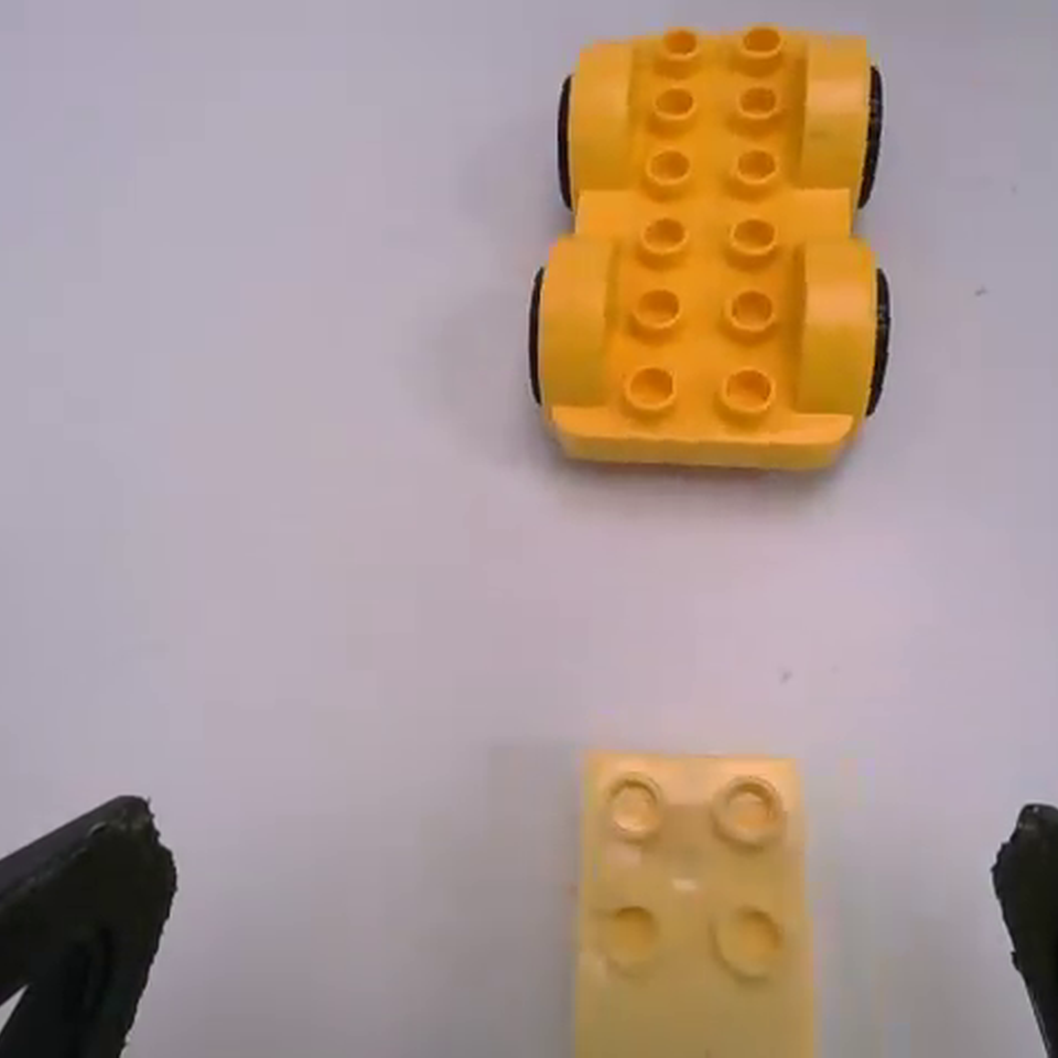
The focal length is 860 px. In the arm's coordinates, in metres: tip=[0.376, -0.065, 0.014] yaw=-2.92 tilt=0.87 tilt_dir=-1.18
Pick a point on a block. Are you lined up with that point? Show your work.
Block: at (693, 902)
Spot straight below the gripper: (620, 860)
Gap right in the image ≈ 0.009 m
Gap up in the image ≈ -0.005 m
Image right, in the arm's axes = (cos(yaw), sin(yaw)) = (cos(-2.92), sin(-2.92)) = (-0.976, -0.220)
Image up, in the arm's axes = (-sin(yaw), cos(yaw)) = (0.220, -0.976)
Move = gap right × image right + gap up × image up = 0.009 × (-0.976, -0.220) + (-0.005) × (0.220, -0.976) = (-0.010, 0.003) m
Goal = tip + move = (0.376, -0.065) + (-0.010, 0.003) = (0.366, -0.062) m
Distance to move = √((-0.010)² + 0.003²) = 0.010 m
Lined up (within 0.02 m)? 0.010 < 0.02, so yes
